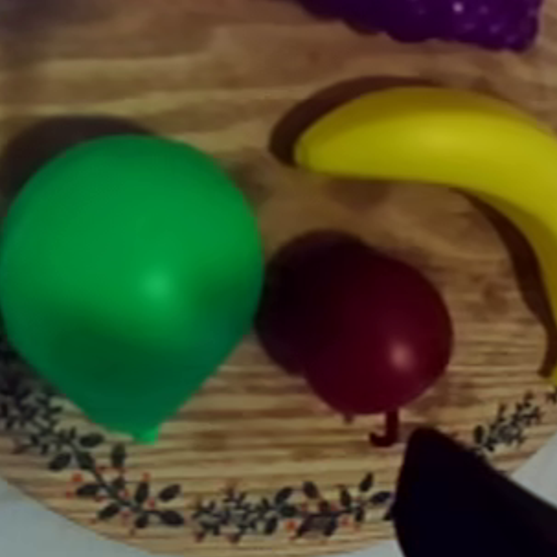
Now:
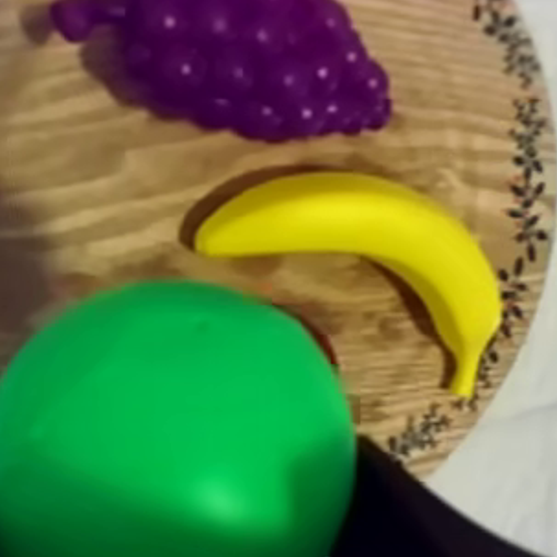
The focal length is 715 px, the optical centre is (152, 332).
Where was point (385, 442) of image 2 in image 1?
[470, 431]
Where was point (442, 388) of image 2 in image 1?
[541, 375]
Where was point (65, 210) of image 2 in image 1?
[129, 90]
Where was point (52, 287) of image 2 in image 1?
hidden
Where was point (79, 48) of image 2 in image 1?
out of view
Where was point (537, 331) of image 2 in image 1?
out of view
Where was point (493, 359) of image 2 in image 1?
out of view
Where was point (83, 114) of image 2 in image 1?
out of view
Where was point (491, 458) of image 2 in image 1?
out of view
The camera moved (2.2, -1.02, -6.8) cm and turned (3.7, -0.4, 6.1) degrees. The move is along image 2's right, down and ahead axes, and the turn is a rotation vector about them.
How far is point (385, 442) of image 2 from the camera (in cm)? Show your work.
Same point in image 1: (470, 431)
Lens distortion: too large to triangulate
Depth ≈ 32.9 cm
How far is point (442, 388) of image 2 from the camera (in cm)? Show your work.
Same point in image 1: (541, 375)
Lens distortion: too large to triangulate
Depth ≈ 32.8 cm
